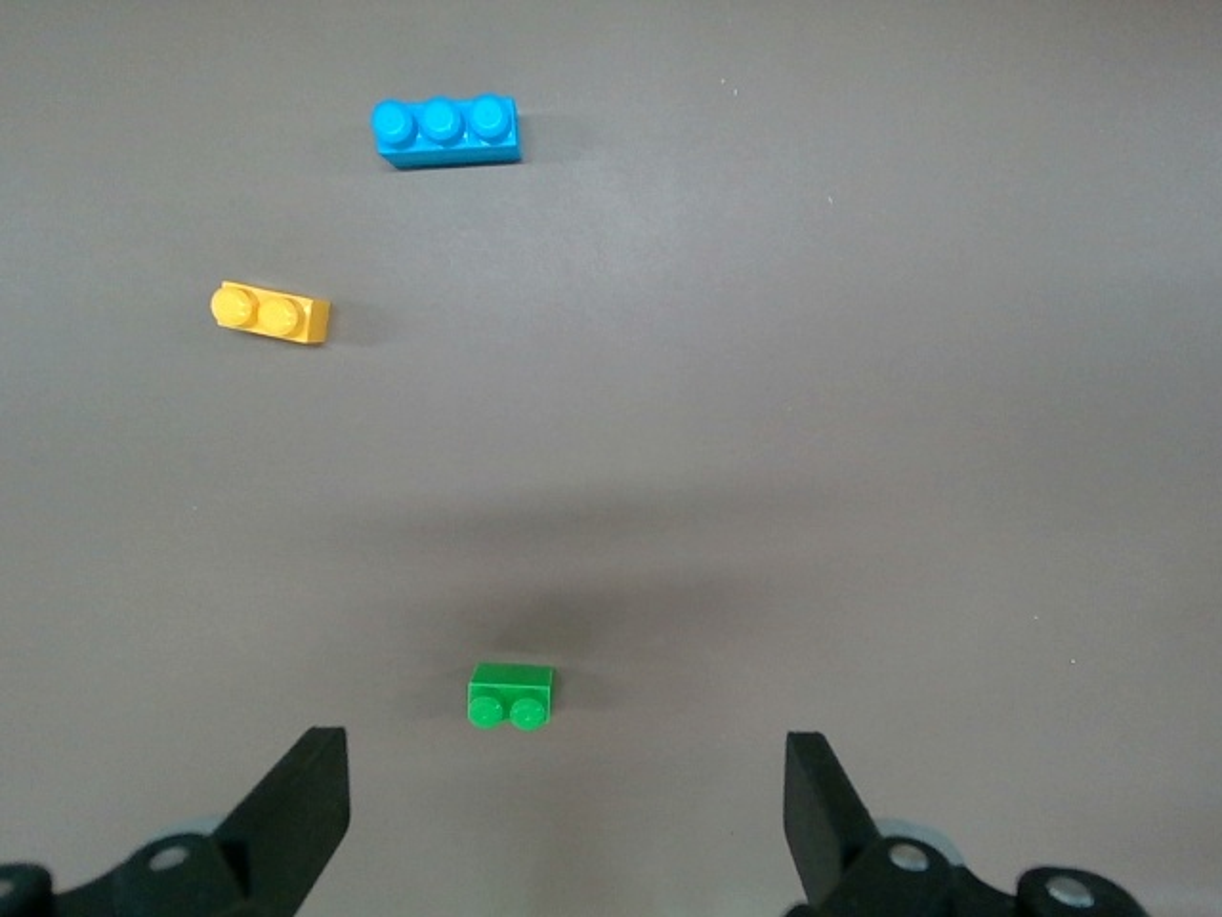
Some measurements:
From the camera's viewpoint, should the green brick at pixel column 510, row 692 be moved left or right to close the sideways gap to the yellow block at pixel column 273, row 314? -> Left.
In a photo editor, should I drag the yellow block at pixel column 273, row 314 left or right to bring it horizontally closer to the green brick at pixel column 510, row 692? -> Right.
